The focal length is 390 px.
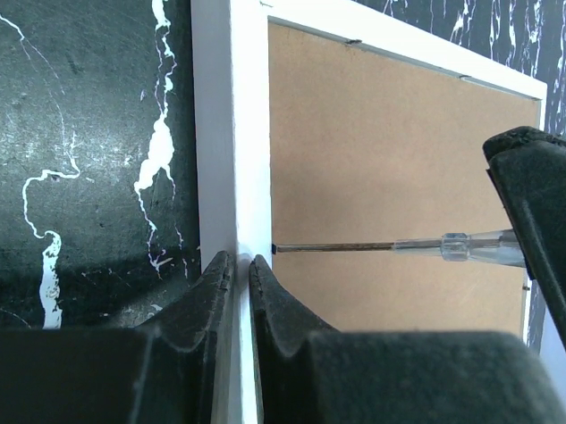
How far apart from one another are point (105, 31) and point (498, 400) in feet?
0.470

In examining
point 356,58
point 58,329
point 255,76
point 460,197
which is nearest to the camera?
point 58,329

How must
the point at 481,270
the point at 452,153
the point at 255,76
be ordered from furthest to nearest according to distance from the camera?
the point at 481,270 > the point at 452,153 > the point at 255,76

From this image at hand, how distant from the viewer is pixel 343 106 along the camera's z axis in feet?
0.666

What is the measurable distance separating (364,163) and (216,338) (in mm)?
172

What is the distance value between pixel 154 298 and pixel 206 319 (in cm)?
7.4

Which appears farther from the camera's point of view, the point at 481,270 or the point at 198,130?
the point at 481,270

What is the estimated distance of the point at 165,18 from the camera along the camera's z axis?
0.141 meters

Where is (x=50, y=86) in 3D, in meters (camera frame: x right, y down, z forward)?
(-0.073, -0.040, 0.114)

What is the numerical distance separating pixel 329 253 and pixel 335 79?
0.091 metres

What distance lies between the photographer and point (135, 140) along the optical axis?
0.447ft

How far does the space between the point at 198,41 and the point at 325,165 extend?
8.7 centimetres

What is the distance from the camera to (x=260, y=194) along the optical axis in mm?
149

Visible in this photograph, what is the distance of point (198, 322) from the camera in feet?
0.265

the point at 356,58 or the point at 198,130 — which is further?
the point at 356,58

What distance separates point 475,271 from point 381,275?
152 millimetres

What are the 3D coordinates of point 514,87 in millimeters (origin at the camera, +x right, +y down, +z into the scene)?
(212, -115, 375)

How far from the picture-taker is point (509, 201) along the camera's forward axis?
10.6 centimetres

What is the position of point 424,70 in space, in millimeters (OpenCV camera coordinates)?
(90, -91, 257)

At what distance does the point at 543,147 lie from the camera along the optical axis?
100mm

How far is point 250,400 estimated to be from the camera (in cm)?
15.4

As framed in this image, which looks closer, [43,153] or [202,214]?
[43,153]

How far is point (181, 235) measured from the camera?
6.06 inches
